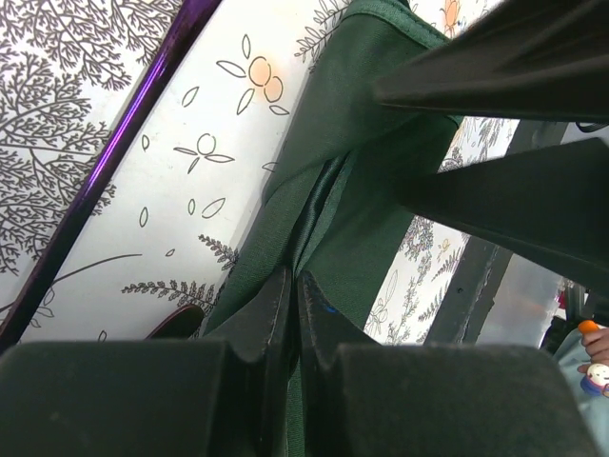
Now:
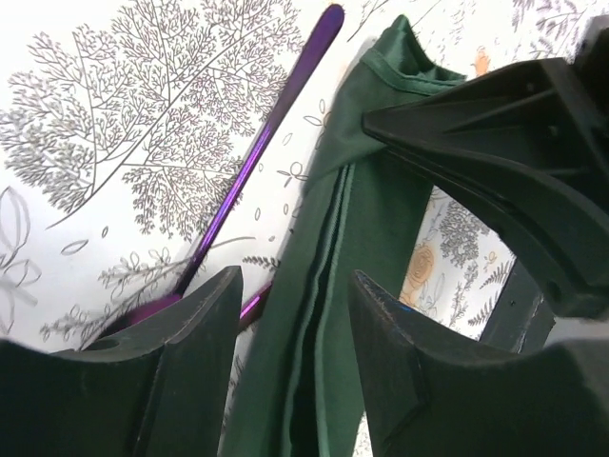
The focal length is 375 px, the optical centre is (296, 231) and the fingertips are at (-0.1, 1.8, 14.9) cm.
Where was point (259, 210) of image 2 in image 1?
[146, 211]
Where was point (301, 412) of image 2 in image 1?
out of view
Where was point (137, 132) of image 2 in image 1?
out of view
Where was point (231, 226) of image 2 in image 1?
[96, 239]
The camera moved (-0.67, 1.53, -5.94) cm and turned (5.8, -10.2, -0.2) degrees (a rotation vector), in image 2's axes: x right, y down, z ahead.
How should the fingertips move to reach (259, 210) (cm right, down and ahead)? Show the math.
In image 1: (146, 211)
Lens distortion: small
Corrected for the turn = (146, 211) rotated by (-5.8, 10.2, 0.2) degrees = (219, 249)
Disparity in x = 219 - 259 = -40 px
Pixels from centre = 219 - 296 = -77 px
Depth = (focal length * move right - pixels from centre * move ahead) / disparity = (375 * (-0.67) - (-77) * (-5.94)) / (-40) = (-251.25 - 457.38) / (-40) = -708.63 / (-40) = 17.7 cm
Right of the camera = (x - centre x) * depth / focal length = (259 - 296) * 17.7 / 375 = -1.7 cm
Down from the camera = (y - centre y) * depth / focal length = (210 - 231) * 17.7 / 375 = -1.0 cm
From the fingertips = (right, down, depth) - fingertips = (-1.7, -1.0, 17.7) - (-0.1, 1.8, 14.9) = (-1.6, -2.8, 2.8) cm
Would the fingertips close on that exact spot? no
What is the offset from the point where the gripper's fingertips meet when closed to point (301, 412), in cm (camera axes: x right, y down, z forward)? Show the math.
In image 1: out of view, so can't triangulate
Estimated depth ≈ 18.6 cm
Right of the camera = (x - centre x) * depth / focal length = (301 - 296) * 18.6 / 375 = 0.2 cm
Down from the camera = (y - centre y) * depth / focal length = (412 - 231) * 18.6 / 375 = 9.0 cm
From the fingertips = (right, down, depth) - fingertips = (0.2, 9.0, 18.6) - (-0.1, 1.8, 14.9) = (0.3, 7.2, 3.7) cm
Would the fingertips close on that exact spot? no
